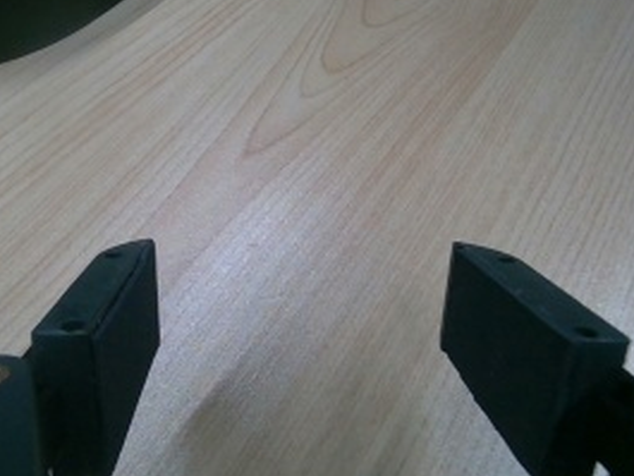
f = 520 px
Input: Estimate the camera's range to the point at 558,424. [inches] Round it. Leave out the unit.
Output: 3
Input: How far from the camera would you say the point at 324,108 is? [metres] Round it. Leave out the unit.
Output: 0.17
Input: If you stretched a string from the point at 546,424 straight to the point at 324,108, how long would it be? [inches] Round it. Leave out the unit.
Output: 5
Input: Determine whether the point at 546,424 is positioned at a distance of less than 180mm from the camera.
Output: yes
